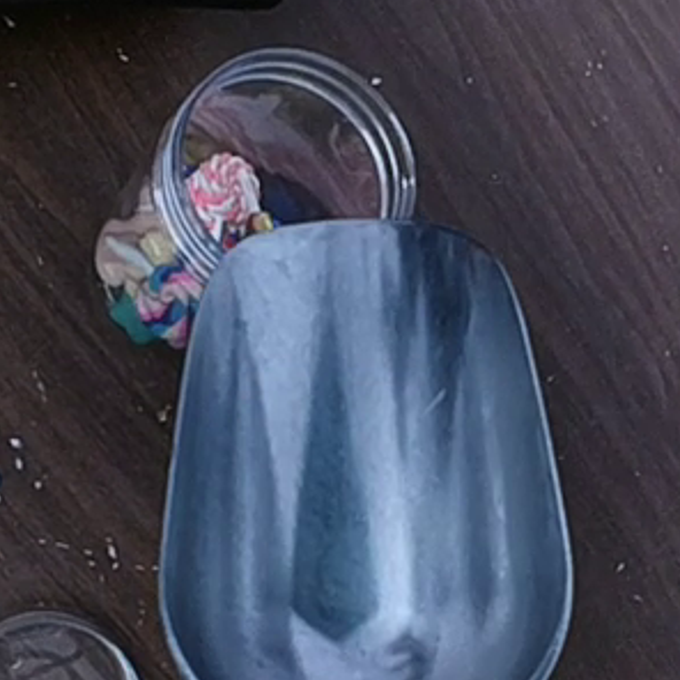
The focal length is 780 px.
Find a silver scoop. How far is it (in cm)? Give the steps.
Position in the image: (364, 584)
Edges: (161, 582), (570, 582)
Apparent size = 570 - 161 = 409 px
True size ≈ 5.7 cm
Depth = focal length · true size / apparent size = 780 · 5.7 / 409 = 10.9 cm
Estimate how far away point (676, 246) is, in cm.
41.9
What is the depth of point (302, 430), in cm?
12.1
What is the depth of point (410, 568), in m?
0.110
